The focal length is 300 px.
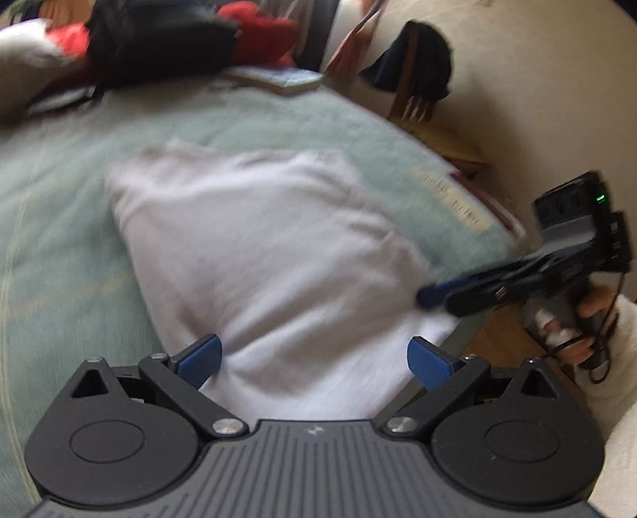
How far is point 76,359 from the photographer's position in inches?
5.25

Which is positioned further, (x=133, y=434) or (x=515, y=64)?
(x=515, y=64)

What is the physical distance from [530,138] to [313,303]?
1486 mm

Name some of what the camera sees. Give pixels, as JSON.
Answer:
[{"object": "green bedspread", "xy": [60, 191]}]

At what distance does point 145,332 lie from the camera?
0.166 meters

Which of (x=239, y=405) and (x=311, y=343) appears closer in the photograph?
(x=239, y=405)

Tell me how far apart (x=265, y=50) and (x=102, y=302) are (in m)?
0.927

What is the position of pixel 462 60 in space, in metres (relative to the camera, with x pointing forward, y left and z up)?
(1.141, -0.781, 1.102)

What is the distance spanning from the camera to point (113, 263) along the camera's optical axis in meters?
0.194

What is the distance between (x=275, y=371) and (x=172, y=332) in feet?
0.226

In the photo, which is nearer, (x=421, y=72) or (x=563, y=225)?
(x=563, y=225)

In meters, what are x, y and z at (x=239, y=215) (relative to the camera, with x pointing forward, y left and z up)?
(0.240, 0.064, 0.044)

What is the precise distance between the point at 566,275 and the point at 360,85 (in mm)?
1973

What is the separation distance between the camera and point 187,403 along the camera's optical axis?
68 millimetres

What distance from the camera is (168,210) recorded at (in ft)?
0.716

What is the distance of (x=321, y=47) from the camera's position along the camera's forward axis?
5.338ft

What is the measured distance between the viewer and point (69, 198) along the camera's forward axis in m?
0.227

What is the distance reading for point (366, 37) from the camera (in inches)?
58.38
